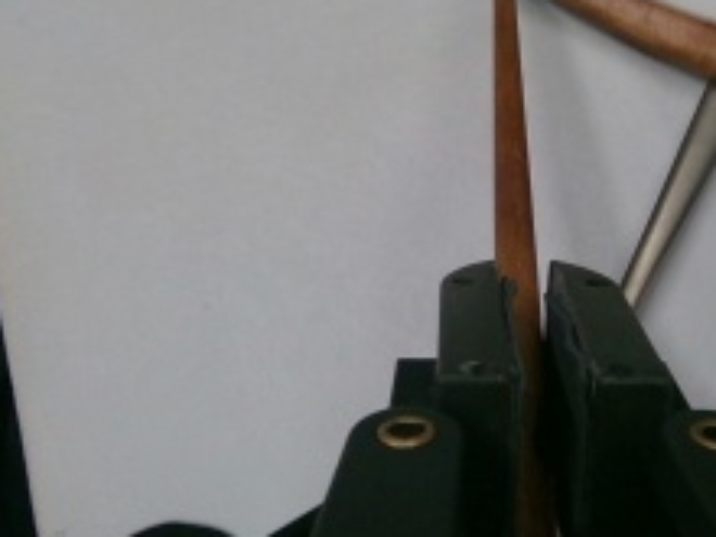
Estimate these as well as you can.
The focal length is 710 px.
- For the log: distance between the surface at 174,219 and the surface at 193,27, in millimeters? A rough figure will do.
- Around 75 mm
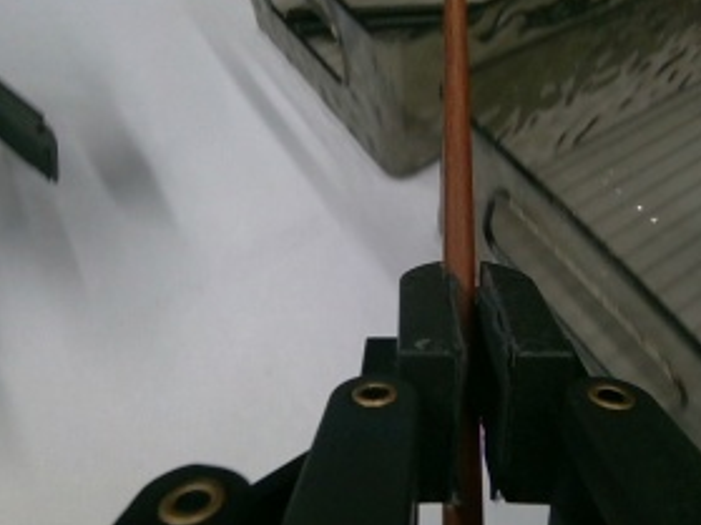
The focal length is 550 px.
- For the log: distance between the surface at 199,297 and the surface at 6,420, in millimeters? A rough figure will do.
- Around 81 mm
